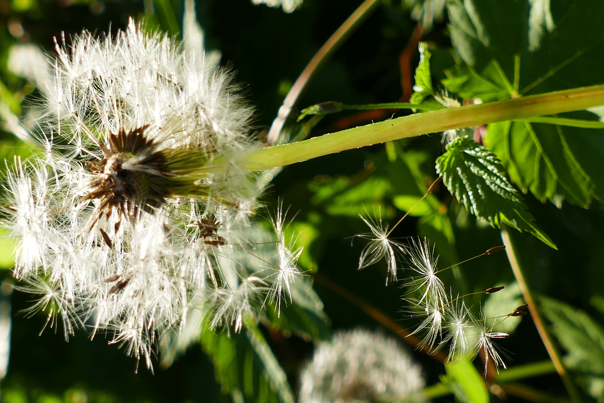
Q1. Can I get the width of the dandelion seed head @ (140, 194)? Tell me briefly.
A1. The dandelion seed head @ (140, 194) is roughly 1.7 inches across.

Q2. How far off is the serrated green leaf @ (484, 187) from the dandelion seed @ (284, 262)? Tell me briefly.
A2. Going straight from the dandelion seed @ (284, 262) to the serrated green leaf @ (484, 187) covers 1.1 inches.

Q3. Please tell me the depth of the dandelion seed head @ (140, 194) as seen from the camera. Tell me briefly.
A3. The depth of the dandelion seed head @ (140, 194) is 3.3 inches.

